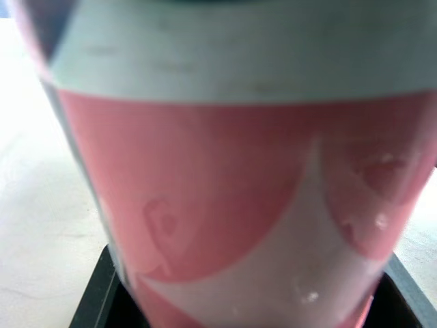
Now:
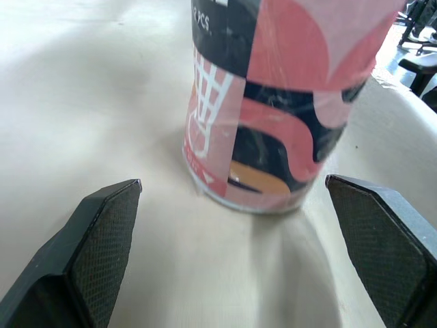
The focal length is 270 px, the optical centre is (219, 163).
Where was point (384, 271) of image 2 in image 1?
on the gripper
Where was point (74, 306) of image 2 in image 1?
on the gripper
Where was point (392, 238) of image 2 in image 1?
on the gripper
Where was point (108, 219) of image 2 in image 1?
on the gripper
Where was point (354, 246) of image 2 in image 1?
on the gripper
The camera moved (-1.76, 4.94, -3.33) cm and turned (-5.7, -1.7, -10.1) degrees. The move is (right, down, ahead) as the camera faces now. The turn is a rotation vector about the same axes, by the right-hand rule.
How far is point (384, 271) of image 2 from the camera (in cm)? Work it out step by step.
In image 1: it moves with the camera, so can't triangulate
Depth ≈ 6.6 cm
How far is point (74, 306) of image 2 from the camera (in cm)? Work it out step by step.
In image 1: it moves with the camera, so can't triangulate
Depth ≈ 5.7 cm
